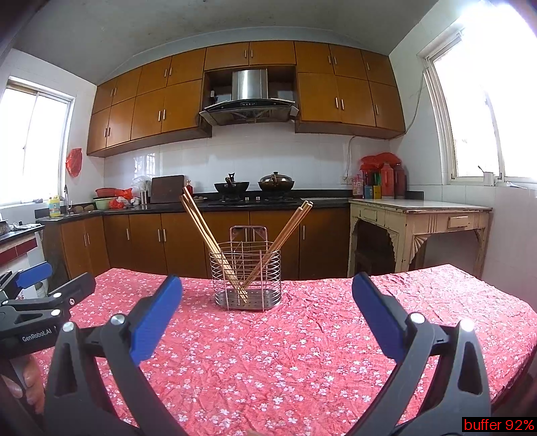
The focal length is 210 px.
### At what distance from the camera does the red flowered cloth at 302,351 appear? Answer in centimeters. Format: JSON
{"answer_cm": 27.0}

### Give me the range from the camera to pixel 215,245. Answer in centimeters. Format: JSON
{"answer_cm": 42.8}

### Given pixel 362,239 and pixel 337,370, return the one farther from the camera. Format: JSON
{"answer": "pixel 362,239"}

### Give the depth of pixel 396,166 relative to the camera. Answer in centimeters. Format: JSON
{"answer_cm": 169.6}

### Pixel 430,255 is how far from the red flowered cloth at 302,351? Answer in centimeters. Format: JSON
{"answer_cm": 172.3}

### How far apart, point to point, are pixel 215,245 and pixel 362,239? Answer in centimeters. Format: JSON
{"answer_cm": 132.3}

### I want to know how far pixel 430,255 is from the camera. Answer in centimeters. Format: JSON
{"answer_cm": 135.1}

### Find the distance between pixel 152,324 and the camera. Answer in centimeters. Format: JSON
{"answer_cm": 7.2}

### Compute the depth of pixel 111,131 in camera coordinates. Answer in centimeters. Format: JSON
{"answer_cm": 164.0}

